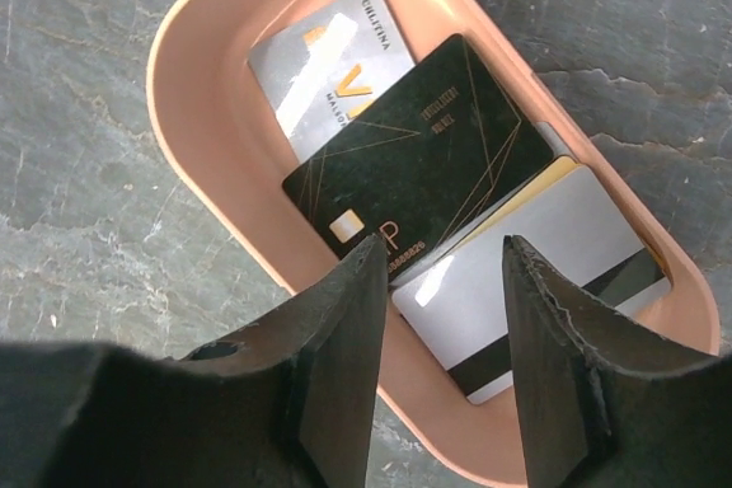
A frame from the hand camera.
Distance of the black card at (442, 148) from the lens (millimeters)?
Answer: About 189 millimeters.
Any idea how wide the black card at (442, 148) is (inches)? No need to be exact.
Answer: About 2 inches.
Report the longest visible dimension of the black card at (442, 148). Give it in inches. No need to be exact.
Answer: About 3 inches.
